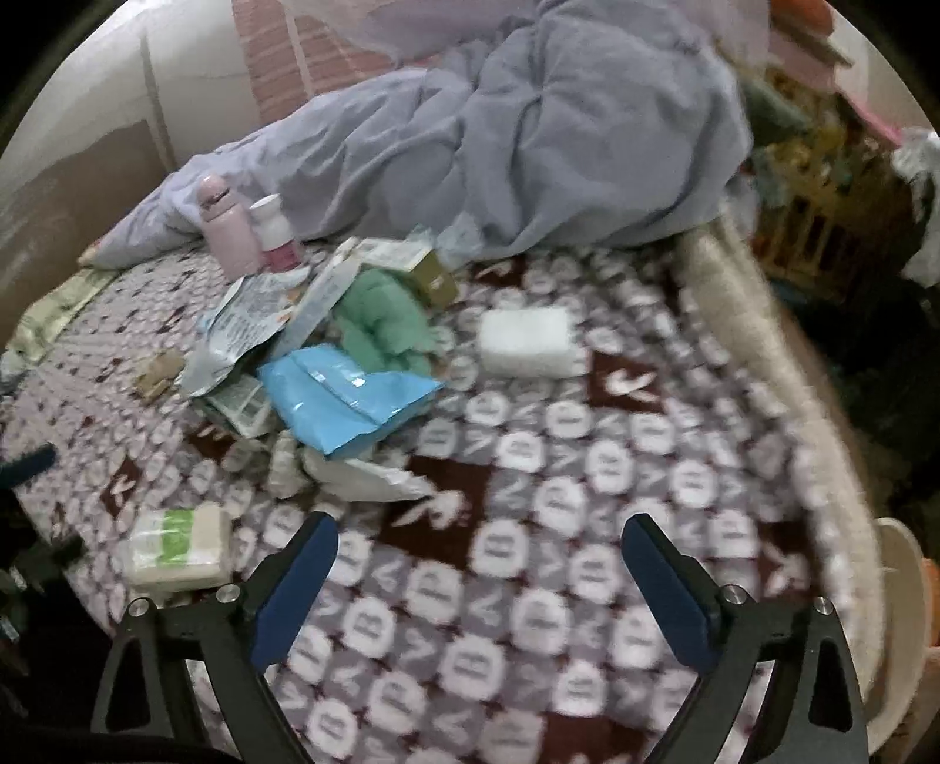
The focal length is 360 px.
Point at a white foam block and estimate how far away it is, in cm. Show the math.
Location: (526, 342)
Endpoints: (476, 344), (577, 341)
Size in the image = sqrt((577 - 476)**2 + (344 - 341)**2) = 101 px
True size ~ 6.0 cm
Distance = focal length * true size / size in the image = 360 * 6.0 / 101 = 21.4 cm
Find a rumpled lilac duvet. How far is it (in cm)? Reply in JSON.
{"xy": [528, 130], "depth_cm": 22.6}
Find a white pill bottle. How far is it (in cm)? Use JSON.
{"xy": [272, 230], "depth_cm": 34.8}
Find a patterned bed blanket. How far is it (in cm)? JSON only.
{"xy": [528, 587], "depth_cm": 13.9}
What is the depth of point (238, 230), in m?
0.36
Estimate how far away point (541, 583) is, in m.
0.14
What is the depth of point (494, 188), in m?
0.26
